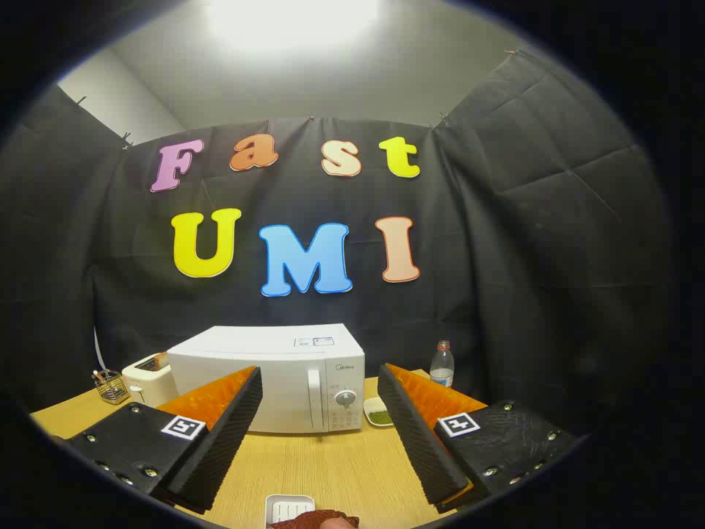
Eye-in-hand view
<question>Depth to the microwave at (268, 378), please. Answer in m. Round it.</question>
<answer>About 0.37 m from the camera.</answer>
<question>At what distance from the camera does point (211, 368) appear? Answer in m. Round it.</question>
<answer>Looks like 0.35 m.</answer>
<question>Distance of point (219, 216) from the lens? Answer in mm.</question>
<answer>The depth is 844 mm.</answer>
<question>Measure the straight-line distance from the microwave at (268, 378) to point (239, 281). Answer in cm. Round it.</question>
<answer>Roughly 55 cm in a straight line.</answer>
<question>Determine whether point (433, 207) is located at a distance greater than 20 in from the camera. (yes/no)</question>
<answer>Yes</answer>
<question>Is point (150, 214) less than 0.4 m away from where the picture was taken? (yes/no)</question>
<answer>No</answer>
